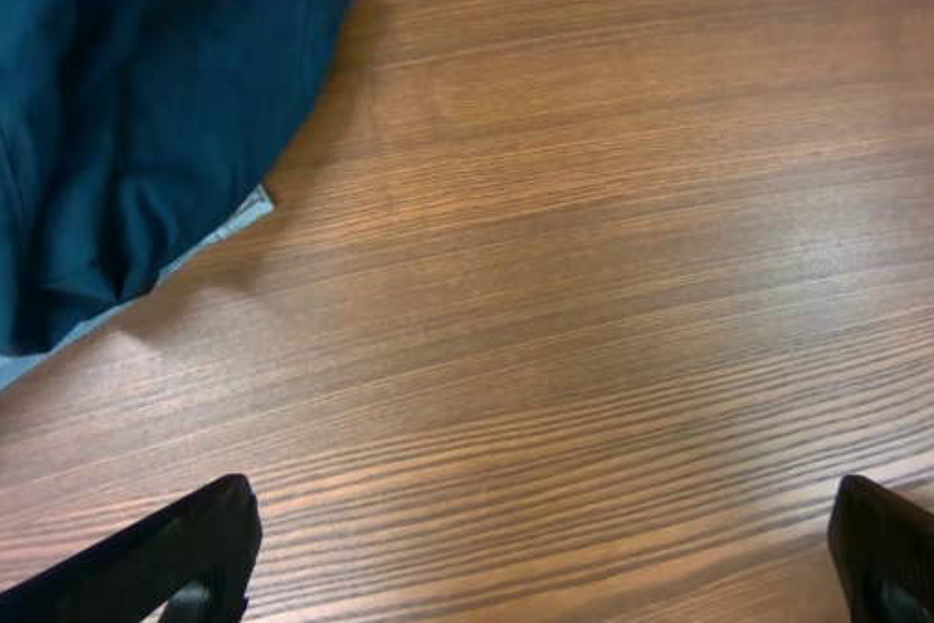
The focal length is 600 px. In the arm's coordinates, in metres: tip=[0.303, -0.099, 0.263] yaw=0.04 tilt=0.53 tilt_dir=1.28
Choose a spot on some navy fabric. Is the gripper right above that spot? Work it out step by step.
Navy fabric: at (143, 66)
Spot straight below the gripper: (465, 367)
Gap right in the image ~ -0.146 m
Gap up in the image ~ 0.139 m
Image right, in the arm's axes = (cos(yaw), sin(yaw)) = (cos(0.04), sin(0.04)) = (0.999, 0.040)
Image up, in the arm's axes = (-sin(yaw), cos(yaw)) = (-0.040, 0.999)
Move = gap right * image right + gap up * image up = -0.146 * (0.999, 0.040) + 0.139 * (-0.040, 0.999) = (-0.151, 0.133) m
Target = tip + move = (0.303, -0.099) + (-0.151, 0.133) = (0.152, 0.034) m
Distance to move = sqrt((-0.151)**2 + 0.133**2) = 0.201 m
Lined up (within 0.02 m)? 0.201 >= 0.02, so no
